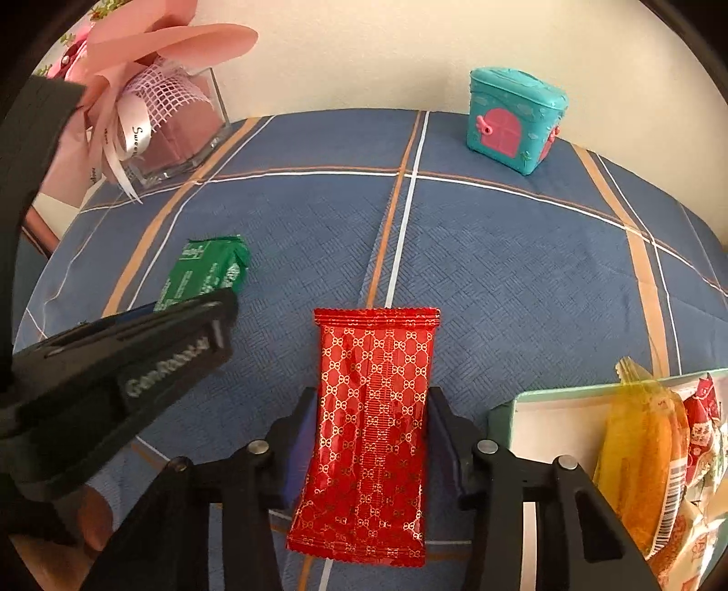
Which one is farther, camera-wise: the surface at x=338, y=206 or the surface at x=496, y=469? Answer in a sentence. Of the surface at x=338, y=206 and the surface at x=496, y=469, the camera is farther from the surface at x=338, y=206.
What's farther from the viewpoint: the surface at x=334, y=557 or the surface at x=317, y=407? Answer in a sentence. Seen from the camera, of the surface at x=334, y=557 and the surface at x=317, y=407 the further one is the surface at x=317, y=407.
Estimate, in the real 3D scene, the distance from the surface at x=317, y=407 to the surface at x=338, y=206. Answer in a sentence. The distance of the surface at x=317, y=407 from the surface at x=338, y=206 is about 5.2 in.
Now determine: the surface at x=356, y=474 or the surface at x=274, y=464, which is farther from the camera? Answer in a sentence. Out of the surface at x=356, y=474 and the surface at x=274, y=464, the one further from the camera is the surface at x=356, y=474.
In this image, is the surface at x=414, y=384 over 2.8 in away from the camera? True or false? true
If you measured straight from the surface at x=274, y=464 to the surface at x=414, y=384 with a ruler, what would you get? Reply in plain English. Straight-line distance, the surface at x=274, y=464 to the surface at x=414, y=384: 2.6 in.
